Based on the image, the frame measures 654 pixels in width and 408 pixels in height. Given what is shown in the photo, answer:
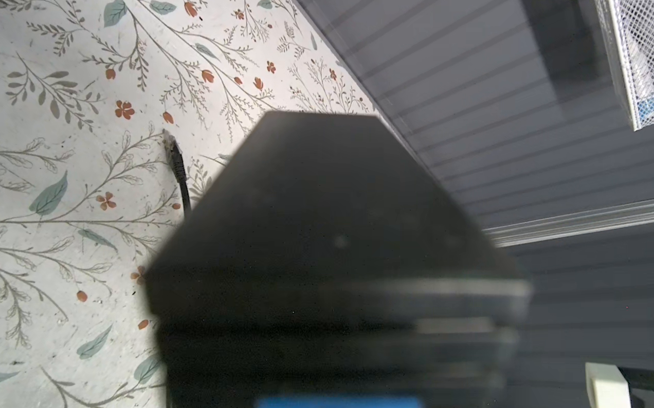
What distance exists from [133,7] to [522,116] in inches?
26.29

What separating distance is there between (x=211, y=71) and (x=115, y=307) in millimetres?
246

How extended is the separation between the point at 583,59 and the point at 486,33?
164 millimetres

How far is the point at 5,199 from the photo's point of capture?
22.6 cm

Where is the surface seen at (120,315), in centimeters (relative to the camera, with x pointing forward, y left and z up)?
(26.5, 16.0, -8.0)

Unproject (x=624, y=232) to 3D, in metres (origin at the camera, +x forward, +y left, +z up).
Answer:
(0.811, -0.678, -0.058)

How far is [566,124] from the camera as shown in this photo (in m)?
0.672

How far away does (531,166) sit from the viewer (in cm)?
77.3

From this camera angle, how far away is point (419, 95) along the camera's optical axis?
68.3cm

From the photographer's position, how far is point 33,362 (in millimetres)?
223

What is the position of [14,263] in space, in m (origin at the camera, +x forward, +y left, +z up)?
(0.224, 0.207, -0.036)

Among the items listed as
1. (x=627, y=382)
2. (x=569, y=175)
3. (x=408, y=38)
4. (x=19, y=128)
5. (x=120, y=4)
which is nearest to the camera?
(x=19, y=128)

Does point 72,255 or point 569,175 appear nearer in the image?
point 72,255

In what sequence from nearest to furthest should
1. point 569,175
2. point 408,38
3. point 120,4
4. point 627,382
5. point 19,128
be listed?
point 19,128, point 627,382, point 120,4, point 408,38, point 569,175

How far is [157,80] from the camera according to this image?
1.078ft

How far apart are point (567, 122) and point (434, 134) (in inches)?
9.55

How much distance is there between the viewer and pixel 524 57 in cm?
58.2

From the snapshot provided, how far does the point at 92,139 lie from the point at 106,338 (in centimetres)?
14.6

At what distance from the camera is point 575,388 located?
731 mm

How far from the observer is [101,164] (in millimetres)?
276

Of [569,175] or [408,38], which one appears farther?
[569,175]

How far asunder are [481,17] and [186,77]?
462 mm
